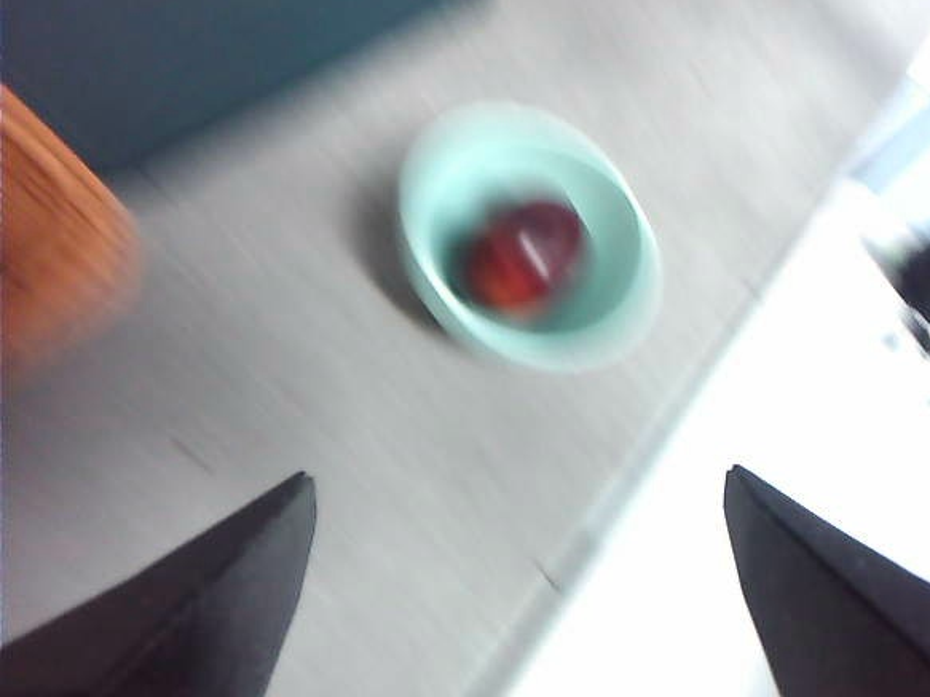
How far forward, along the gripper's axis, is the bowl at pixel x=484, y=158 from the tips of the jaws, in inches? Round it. The approach-axis offset between the TCP and the bowl at pixel x=484, y=158 is 10 inches.
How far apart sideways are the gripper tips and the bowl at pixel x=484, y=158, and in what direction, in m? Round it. The left/right gap between the gripper fingers and the bowl at pixel x=484, y=158 measures 0.02 meters left.
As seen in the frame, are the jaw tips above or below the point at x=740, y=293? The jaw tips appear below the point at x=740, y=293 in the frame.
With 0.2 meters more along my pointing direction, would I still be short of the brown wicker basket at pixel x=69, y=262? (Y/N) N
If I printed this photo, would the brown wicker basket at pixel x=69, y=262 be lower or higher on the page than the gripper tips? The brown wicker basket at pixel x=69, y=262 is higher in the photo.
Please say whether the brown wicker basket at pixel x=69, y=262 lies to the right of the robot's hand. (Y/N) N
